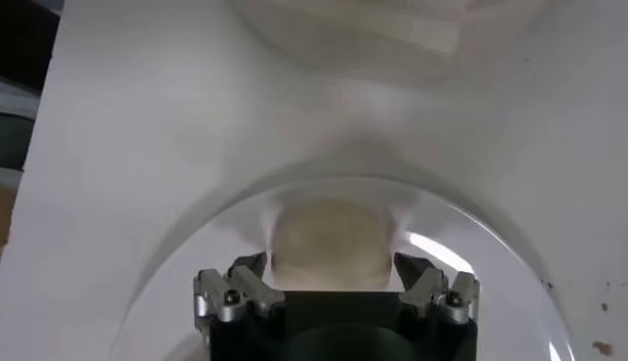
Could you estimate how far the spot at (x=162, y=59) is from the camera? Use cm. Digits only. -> 26
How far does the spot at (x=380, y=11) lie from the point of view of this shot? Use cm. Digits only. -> 27
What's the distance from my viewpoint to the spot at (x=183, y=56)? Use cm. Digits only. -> 26
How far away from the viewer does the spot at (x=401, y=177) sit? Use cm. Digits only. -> 25
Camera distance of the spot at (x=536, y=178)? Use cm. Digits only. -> 26
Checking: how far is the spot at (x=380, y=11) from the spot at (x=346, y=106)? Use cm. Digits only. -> 9
